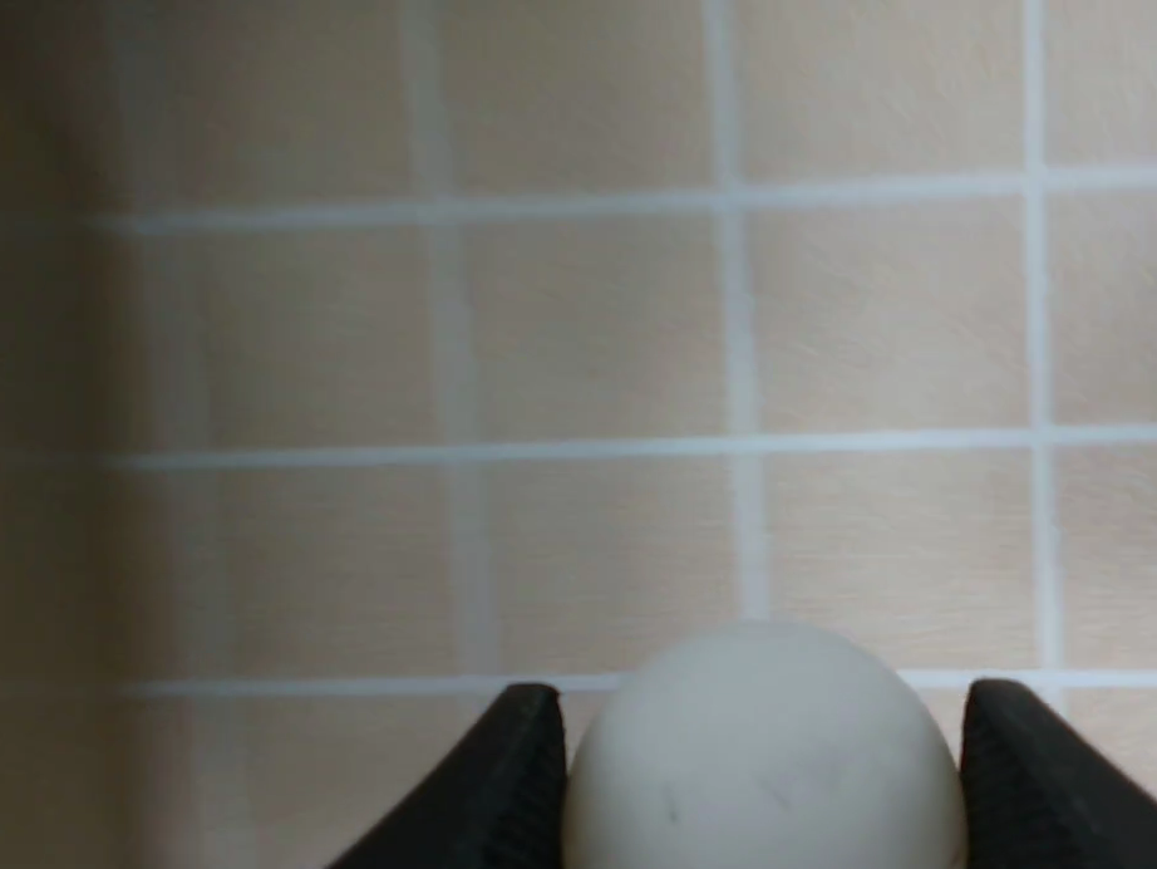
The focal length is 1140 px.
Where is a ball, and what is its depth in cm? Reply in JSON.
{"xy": [762, 793], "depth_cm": 9.9}
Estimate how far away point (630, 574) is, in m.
0.180
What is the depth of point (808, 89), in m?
0.170
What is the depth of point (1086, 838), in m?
0.084
